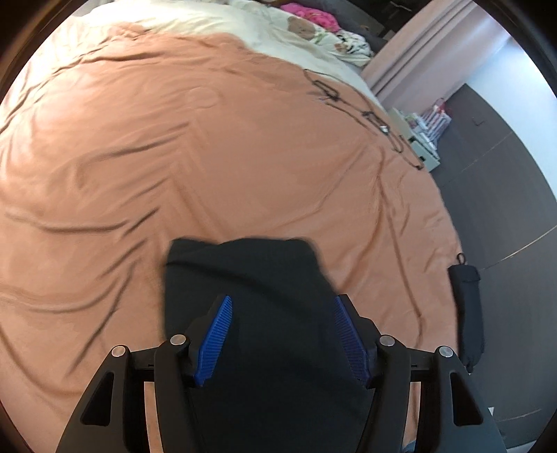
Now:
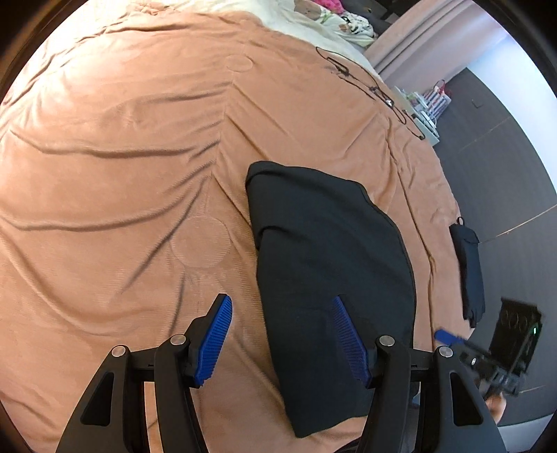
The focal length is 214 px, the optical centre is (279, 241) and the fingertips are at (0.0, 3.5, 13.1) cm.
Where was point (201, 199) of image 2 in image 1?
[129, 289]
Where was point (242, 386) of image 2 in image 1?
out of view
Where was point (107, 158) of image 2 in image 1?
[48, 233]
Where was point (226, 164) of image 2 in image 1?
[158, 243]
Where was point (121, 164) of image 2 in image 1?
[59, 241]
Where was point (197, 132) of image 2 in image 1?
[135, 199]
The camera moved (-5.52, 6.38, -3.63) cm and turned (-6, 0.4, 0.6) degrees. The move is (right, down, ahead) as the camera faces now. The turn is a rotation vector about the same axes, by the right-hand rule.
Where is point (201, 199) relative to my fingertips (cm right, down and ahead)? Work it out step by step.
Same point in image 1: (129, 289)
Lens distortion: too large to triangulate
Depth by eye: about 18.1 cm
Right of the camera: about -7.0 cm
Down from the camera: about -3.7 cm
From the fingertips = (right, down, depth) - fingertips = (-7.0, -3.7, 18.1) - (0.0, 3.5, 13.1) = (-7.0, -7.2, 5.0) cm
Between the fingers? no
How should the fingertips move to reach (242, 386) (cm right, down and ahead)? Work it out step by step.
Same point in image 1: out of view, so can't triangulate
Depth by eye: about 13.9 cm
Right of the camera: about -2.9 cm
Down from the camera: about 11.5 cm
From the fingertips = (right, down, depth) - fingertips = (-2.9, 11.5, 13.9) - (0.0, 3.5, 13.1) = (-2.9, 8.0, 0.8) cm
Between the fingers? no
